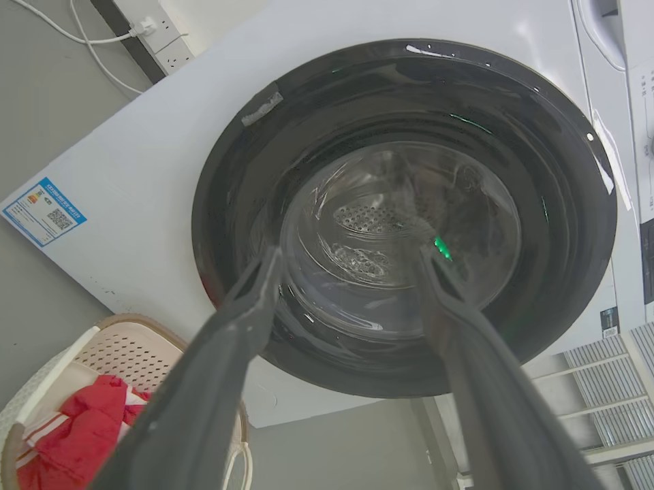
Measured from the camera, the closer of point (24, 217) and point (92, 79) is point (24, 217).
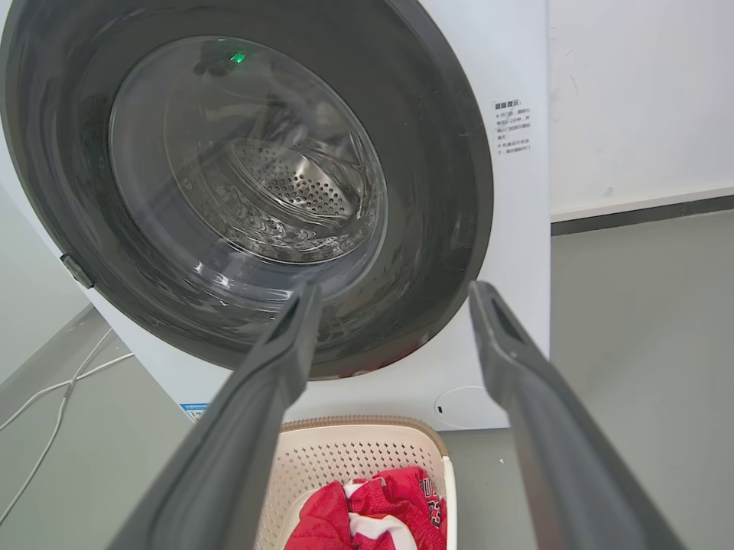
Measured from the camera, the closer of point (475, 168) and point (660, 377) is point (475, 168).
